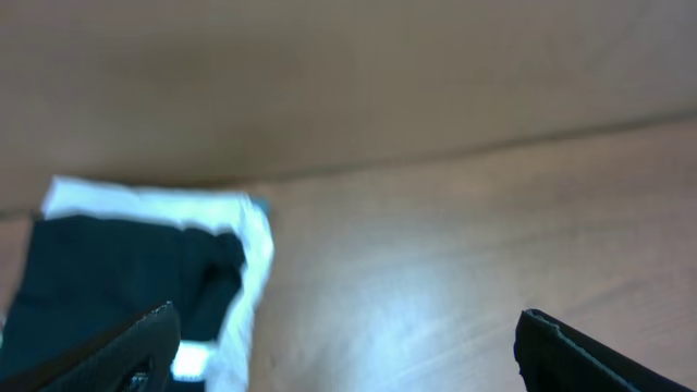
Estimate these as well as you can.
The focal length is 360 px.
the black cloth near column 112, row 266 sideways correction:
22.2 cm to the left
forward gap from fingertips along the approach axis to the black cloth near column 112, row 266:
19.5 cm
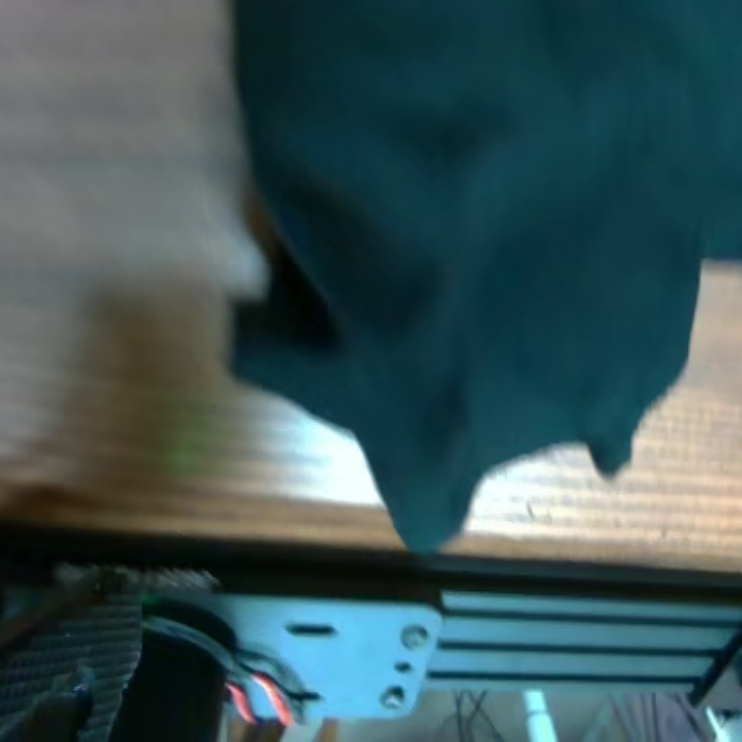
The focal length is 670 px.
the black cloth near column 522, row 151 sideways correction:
1.6 cm to the right
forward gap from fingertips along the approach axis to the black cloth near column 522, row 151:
10.5 cm
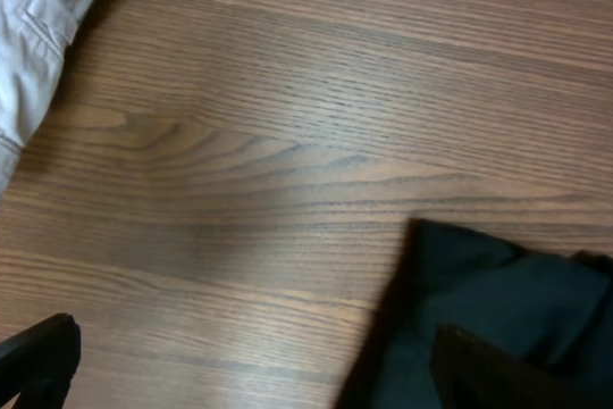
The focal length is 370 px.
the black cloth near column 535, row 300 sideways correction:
20.8 cm to the right
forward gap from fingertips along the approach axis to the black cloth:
14.4 cm
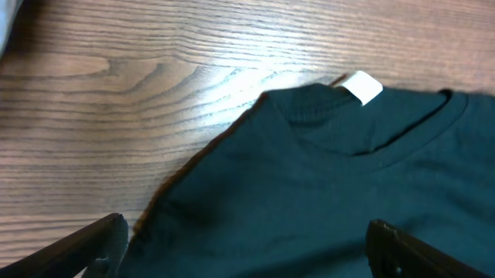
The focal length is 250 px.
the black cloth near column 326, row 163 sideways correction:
7.2 cm to the right
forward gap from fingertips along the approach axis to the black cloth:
12.9 cm
